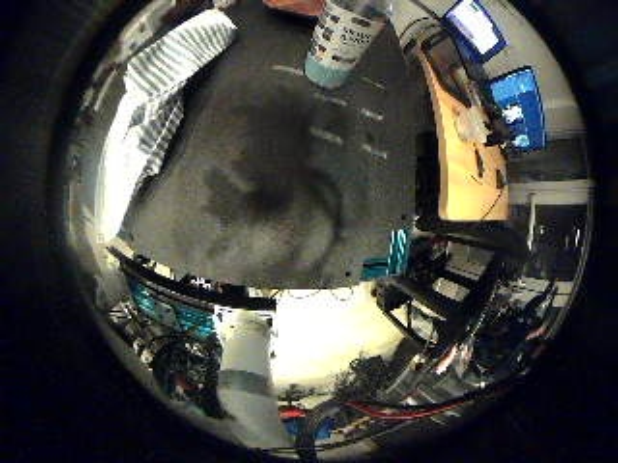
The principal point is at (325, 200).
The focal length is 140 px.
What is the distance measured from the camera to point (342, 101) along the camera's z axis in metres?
0.200

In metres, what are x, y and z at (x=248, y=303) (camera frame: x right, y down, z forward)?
(-0.174, 0.229, 0.234)

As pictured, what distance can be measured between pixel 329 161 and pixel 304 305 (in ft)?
4.169

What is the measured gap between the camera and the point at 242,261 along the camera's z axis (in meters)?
0.154

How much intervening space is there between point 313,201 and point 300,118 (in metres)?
0.114

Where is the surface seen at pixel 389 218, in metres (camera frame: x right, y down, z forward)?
(0.094, 0.037, 0.219)

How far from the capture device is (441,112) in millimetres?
306

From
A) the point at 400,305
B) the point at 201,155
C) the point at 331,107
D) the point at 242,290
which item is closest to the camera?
the point at 201,155

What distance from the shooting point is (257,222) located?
6.37 inches

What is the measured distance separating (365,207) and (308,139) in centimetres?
12.4

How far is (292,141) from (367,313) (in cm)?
164.4

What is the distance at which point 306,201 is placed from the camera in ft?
0.591

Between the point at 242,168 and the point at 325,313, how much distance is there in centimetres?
138.9

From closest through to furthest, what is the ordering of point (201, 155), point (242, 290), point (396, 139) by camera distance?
point (201, 155) → point (396, 139) → point (242, 290)

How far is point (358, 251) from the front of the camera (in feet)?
0.660

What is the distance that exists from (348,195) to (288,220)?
8.6 centimetres

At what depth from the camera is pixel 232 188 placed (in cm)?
15.3

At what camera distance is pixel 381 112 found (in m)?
0.221

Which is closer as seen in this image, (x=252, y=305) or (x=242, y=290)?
(x=252, y=305)

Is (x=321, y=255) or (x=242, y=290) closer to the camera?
(x=321, y=255)

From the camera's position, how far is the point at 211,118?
0.143 m

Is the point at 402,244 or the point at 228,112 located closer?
the point at 228,112

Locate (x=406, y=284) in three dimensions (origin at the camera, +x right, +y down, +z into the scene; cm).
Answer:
(45.4, 52.6, 70.9)
